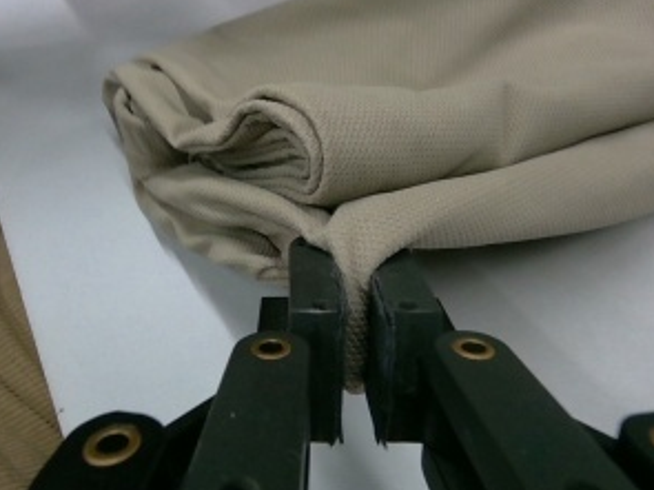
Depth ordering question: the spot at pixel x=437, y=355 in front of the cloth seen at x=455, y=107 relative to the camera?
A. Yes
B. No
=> A.
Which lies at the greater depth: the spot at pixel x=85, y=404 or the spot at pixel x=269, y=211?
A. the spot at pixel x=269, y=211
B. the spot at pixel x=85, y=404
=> B.
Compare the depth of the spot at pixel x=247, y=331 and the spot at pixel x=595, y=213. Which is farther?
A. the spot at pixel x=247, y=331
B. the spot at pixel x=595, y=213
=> A.
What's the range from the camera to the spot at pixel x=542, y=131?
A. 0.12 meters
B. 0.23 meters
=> A.
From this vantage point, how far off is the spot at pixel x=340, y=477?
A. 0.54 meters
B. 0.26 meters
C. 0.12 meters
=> C.
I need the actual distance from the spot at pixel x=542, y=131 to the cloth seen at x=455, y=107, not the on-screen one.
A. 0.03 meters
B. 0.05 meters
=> A.
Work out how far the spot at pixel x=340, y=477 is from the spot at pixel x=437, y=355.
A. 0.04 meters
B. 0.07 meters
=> B.
